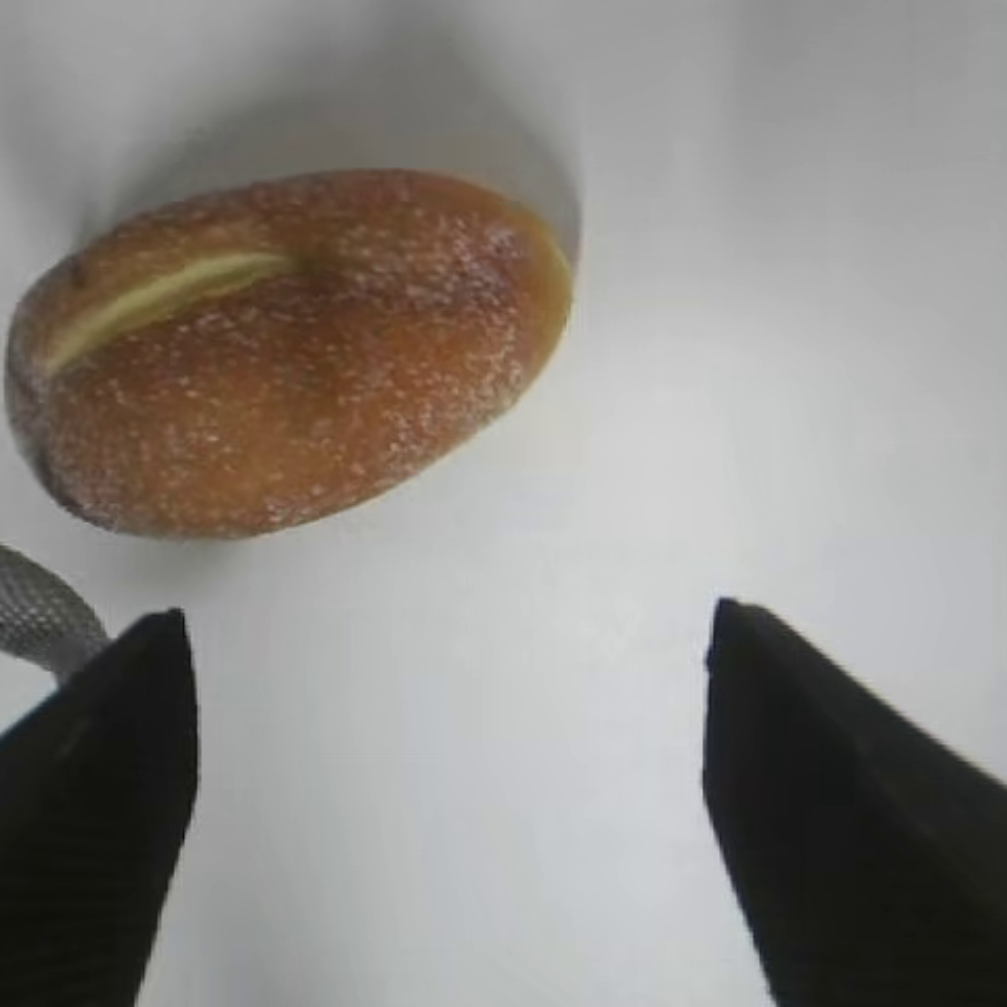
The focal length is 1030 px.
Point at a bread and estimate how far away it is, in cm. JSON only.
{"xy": [259, 355], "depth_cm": 17.3}
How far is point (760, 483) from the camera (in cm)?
22.1
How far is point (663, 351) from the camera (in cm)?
21.6
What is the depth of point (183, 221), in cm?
17.5
